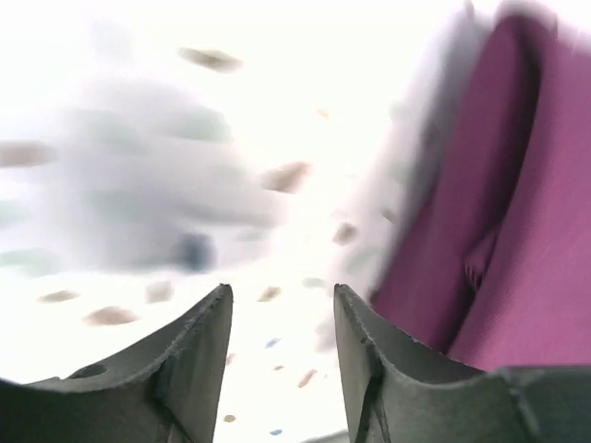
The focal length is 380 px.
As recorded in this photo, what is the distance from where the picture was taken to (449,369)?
0.223ft

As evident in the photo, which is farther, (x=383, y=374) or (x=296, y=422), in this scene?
(x=296, y=422)

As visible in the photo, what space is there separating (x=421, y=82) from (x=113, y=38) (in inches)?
4.44

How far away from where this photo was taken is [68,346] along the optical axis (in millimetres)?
157

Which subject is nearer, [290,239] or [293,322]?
[290,239]

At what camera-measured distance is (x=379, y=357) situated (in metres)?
0.077

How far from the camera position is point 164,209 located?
5.49 inches

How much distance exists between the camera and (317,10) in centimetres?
12.1

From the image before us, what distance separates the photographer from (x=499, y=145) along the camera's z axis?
15.1cm

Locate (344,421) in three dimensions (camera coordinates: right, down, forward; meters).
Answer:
(0.042, 0.174, 0.322)

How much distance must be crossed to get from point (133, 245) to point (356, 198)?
9.7 centimetres

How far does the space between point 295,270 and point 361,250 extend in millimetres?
37

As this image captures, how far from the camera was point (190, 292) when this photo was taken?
0.167m

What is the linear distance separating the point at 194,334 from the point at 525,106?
14.8 cm

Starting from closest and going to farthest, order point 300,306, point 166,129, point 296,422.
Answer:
point 166,129
point 300,306
point 296,422

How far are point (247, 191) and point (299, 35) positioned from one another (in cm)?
5.9

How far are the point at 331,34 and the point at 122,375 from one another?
117 millimetres

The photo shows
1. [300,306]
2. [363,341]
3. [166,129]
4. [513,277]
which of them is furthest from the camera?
[300,306]

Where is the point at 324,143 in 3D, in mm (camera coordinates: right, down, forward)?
(12, -31, 151)

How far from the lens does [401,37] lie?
138 millimetres

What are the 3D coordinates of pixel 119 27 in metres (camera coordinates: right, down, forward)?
(-0.048, -0.053, 0.103)

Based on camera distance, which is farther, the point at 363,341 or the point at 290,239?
the point at 290,239

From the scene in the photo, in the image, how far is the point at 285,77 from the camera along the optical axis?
129mm
